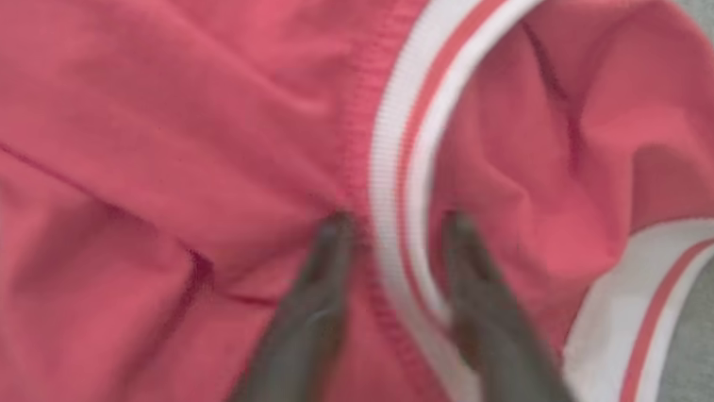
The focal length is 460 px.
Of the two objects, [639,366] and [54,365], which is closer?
[54,365]

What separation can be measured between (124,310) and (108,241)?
14 millimetres

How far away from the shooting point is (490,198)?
0.316ft

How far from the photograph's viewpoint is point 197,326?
94 millimetres

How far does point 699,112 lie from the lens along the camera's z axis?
95 mm

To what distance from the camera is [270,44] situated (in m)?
0.089

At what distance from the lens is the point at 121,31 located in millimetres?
84

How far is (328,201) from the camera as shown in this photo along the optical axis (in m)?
0.093

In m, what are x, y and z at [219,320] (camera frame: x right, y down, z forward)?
(-0.027, 0.024, 0.095)

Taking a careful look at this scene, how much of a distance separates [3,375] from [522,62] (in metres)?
0.130

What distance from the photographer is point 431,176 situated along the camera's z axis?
9.4 centimetres

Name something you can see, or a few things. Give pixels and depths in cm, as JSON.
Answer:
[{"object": "garment", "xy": [171, 61], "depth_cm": 8.6}]

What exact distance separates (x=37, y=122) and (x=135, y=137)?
16mm

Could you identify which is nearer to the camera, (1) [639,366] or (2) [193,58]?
(2) [193,58]

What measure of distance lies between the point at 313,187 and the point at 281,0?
37mm

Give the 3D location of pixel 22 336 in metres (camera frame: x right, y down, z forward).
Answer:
(-0.058, 0.023, 0.084)

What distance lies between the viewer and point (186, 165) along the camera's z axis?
3.54 inches
